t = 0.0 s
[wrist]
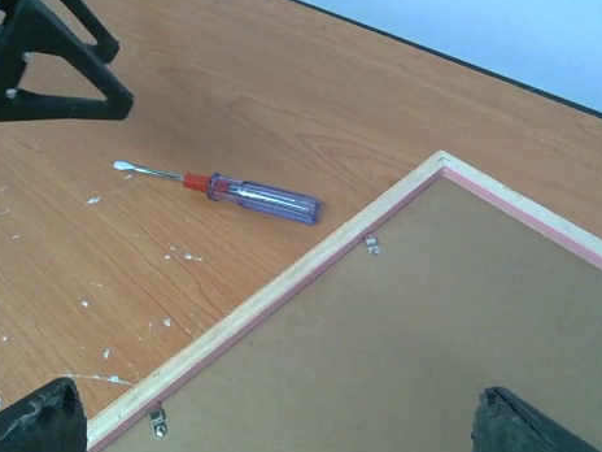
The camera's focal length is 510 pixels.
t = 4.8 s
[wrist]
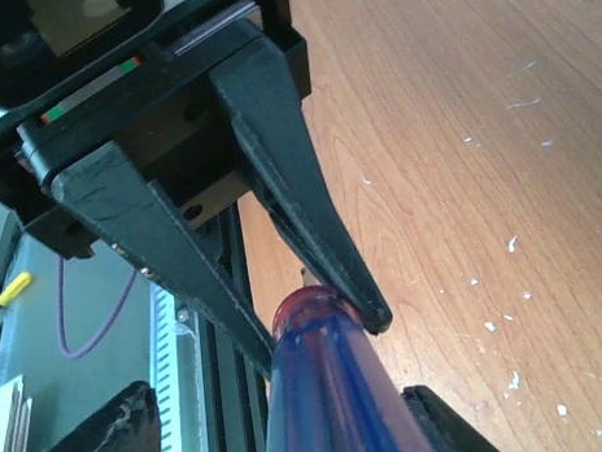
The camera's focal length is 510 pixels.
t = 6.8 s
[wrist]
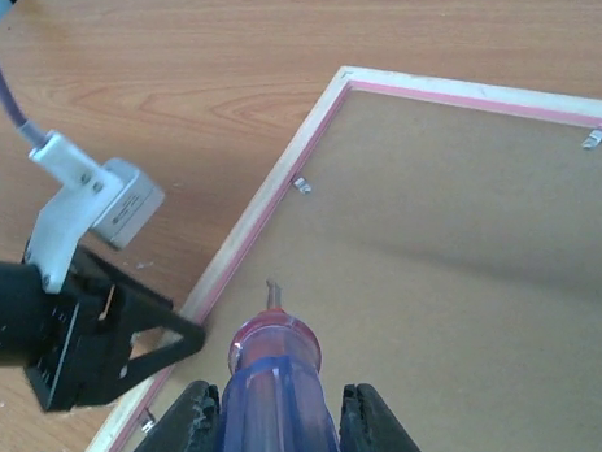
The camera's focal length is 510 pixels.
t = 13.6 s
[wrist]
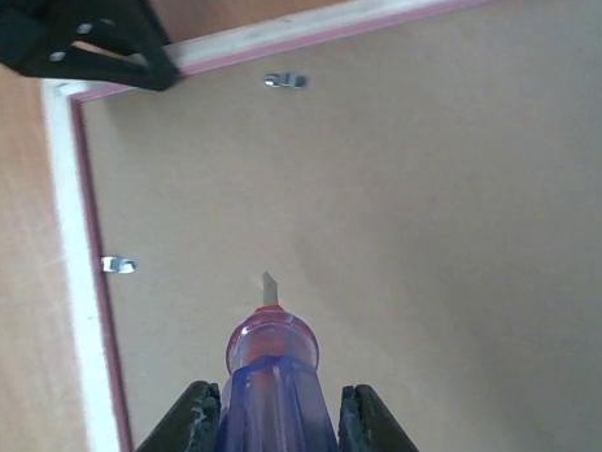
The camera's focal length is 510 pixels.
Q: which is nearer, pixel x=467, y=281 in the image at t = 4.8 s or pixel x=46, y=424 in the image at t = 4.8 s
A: pixel x=467, y=281 in the image at t = 4.8 s
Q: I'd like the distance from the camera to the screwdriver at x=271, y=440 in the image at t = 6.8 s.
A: roughly 2.8 inches
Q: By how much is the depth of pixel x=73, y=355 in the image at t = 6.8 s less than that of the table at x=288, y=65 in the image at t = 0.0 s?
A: 12.9 inches
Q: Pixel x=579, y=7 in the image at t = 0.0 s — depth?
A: roughly 18.8 inches
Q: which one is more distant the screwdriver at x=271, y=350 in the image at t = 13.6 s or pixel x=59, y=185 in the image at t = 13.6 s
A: pixel x=59, y=185 in the image at t = 13.6 s
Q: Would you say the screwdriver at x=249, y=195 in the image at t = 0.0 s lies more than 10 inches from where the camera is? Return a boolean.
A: true
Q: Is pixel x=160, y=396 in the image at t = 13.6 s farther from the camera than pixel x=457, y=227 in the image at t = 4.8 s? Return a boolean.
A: false
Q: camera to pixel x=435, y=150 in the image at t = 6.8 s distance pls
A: roughly 14.6 inches
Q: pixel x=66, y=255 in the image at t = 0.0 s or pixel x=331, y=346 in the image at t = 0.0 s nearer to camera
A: pixel x=331, y=346 in the image at t = 0.0 s
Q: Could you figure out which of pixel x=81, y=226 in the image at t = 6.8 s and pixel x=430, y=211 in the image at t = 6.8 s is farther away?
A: pixel x=430, y=211 in the image at t = 6.8 s
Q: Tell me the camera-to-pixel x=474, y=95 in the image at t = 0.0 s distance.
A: roughly 20.7 inches
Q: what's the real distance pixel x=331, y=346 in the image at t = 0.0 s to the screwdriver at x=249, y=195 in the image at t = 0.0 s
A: roughly 5.7 inches
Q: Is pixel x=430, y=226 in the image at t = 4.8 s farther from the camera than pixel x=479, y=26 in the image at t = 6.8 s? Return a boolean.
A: false
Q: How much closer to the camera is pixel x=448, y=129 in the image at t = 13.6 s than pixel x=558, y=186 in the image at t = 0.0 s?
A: 6.3 inches
